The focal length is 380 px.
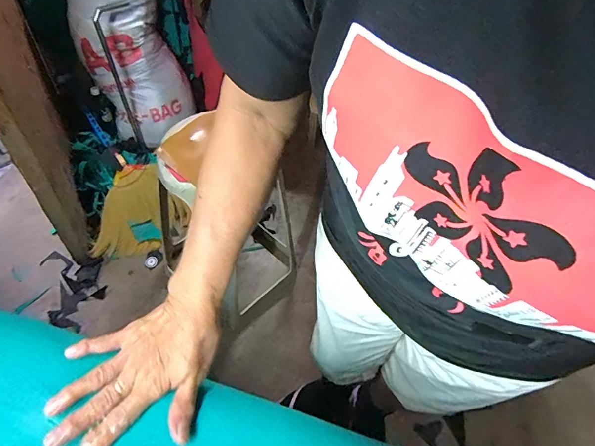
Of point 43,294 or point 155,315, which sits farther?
point 43,294

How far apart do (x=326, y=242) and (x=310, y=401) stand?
63.8 centimetres

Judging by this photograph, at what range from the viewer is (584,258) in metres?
0.179

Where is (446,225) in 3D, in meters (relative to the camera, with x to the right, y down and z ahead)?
(0.085, 0.000, 0.230)

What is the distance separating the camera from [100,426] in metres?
0.342

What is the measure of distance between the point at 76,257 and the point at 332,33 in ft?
4.387

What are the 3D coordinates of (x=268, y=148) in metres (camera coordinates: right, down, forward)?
(-0.029, -0.074, 0.370)

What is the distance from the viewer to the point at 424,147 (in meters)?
0.210

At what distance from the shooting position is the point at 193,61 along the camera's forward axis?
157.3 centimetres

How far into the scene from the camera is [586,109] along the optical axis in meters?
0.154

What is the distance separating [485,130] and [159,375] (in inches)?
13.24

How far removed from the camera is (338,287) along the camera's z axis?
542 mm

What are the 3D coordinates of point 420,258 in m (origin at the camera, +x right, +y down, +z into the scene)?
(0.078, 0.022, 0.258)

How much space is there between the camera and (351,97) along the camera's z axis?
21.8 centimetres

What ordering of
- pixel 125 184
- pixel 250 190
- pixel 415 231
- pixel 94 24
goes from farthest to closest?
1. pixel 125 184
2. pixel 94 24
3. pixel 250 190
4. pixel 415 231

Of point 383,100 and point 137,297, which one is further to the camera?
point 137,297

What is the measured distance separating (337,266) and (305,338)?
731mm

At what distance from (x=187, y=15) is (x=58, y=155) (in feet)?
2.355

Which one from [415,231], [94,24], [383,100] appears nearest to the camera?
[383,100]

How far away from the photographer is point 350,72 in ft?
0.688

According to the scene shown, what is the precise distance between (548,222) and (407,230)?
0.080 m

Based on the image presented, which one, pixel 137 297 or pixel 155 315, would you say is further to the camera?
pixel 137 297

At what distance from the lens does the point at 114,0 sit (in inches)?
45.41
